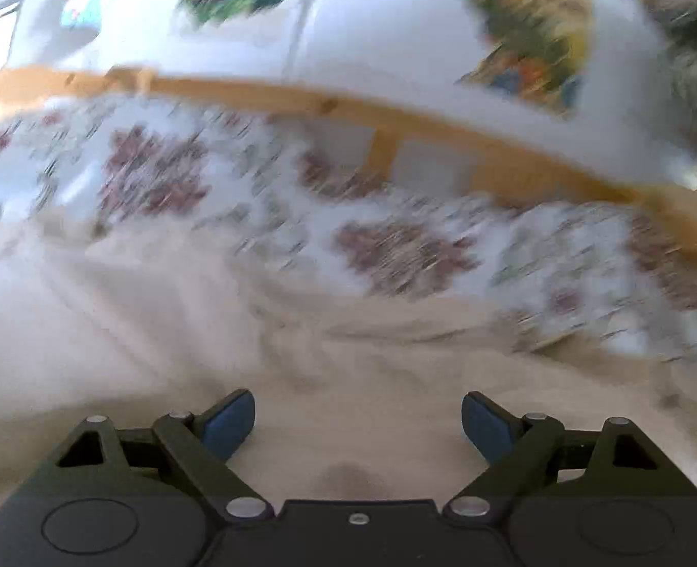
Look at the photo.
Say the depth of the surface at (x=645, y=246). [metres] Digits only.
0.421
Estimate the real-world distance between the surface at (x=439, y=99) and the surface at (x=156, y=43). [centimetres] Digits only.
63.0
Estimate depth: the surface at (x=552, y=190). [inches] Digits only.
23.8
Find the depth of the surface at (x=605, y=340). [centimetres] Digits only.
32.1
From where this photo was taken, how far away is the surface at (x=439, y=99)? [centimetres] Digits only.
64.2
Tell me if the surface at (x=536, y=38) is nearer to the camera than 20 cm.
no
